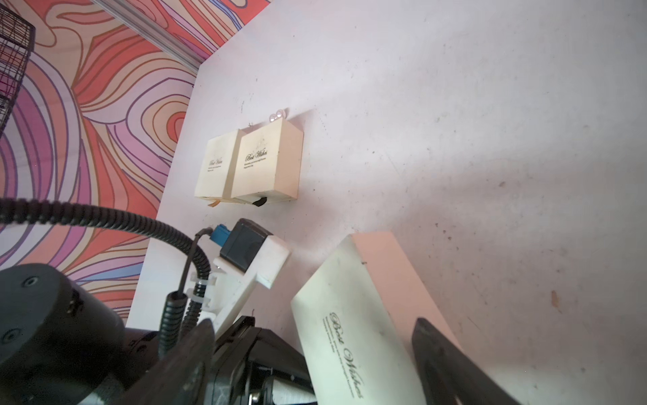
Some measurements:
Where do I need to move, side to side and up and down, to be pointing at the lettered box at pixel (349,333)?
1.8 centimeters to the right, 1.9 centimeters down

By how much should the gripper move forward to bring its tips level with the lettered box at pixel (349,333)?
about 1.3 centimeters

